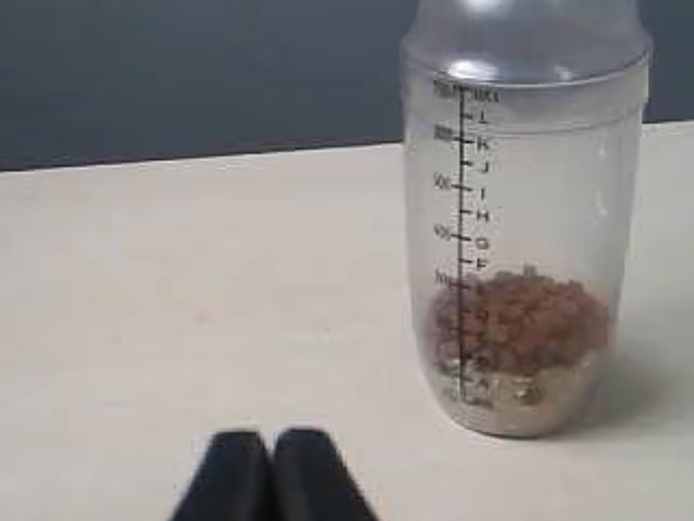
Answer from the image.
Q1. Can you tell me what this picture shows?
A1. A clear container with a printed scale, partly filled with reddish-brown pieces over a paler layer, stands on a pale surface against a dark background, with two dark gripper tips at the bottom edge.

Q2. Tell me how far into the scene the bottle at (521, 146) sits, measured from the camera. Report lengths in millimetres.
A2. 380 mm

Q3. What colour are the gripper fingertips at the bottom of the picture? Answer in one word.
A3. Black

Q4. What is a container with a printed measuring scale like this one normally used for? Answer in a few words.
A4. Measuring and mixing ingredients

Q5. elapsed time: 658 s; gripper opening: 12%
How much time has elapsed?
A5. The elapsed time is 658 s.

